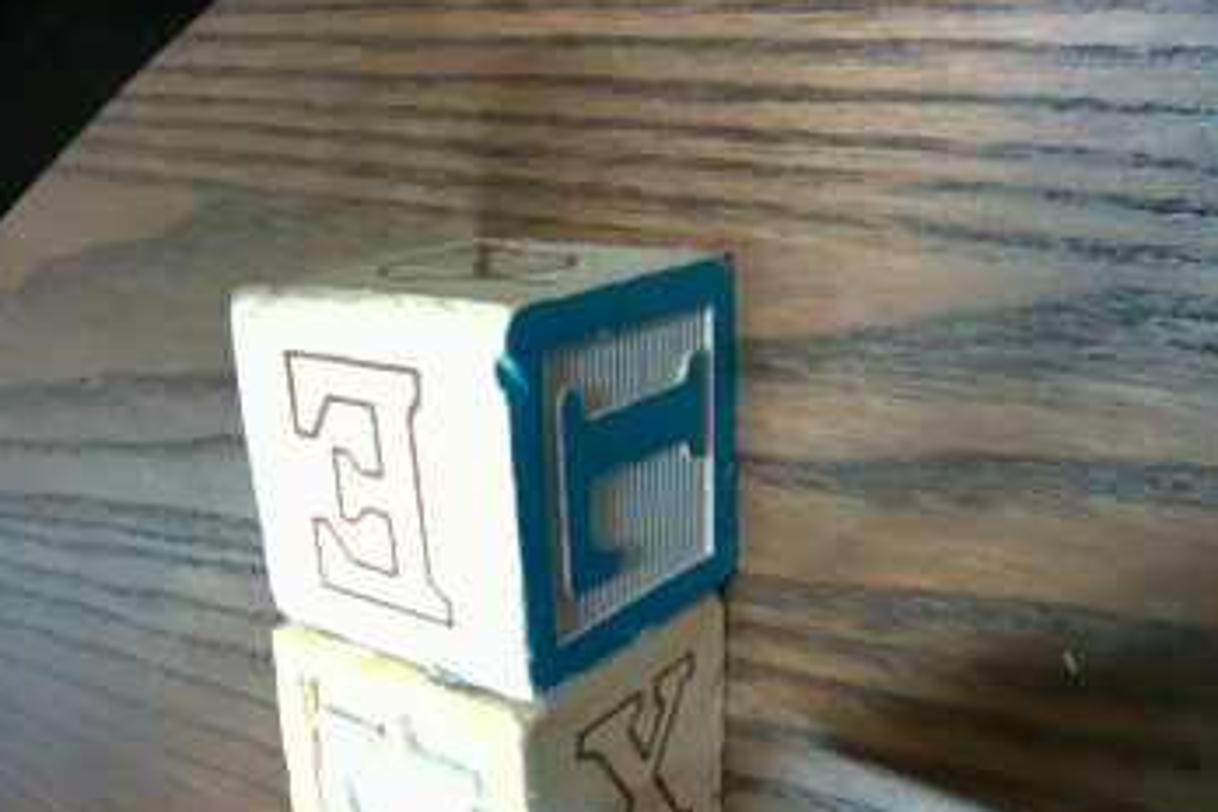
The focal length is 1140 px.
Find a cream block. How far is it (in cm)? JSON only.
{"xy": [449, 775], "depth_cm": 9.3}
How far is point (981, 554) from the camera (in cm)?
9.1
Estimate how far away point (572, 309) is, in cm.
8.1
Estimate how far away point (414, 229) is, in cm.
11.9
